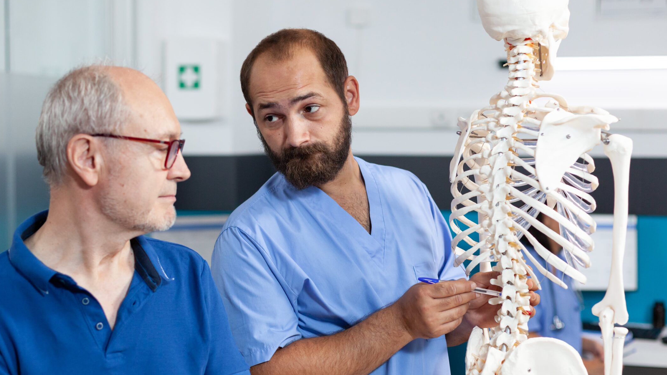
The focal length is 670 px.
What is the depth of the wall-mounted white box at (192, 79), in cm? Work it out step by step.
Edge pixels: (193, 37), (193, 120)
Physical span ~ 37.6 cm
Apparent span = 120 - 37 = 83 px
Depth = focal length * physical span / apparent span = 670 * 37.6 / 83 = 303.5 cm
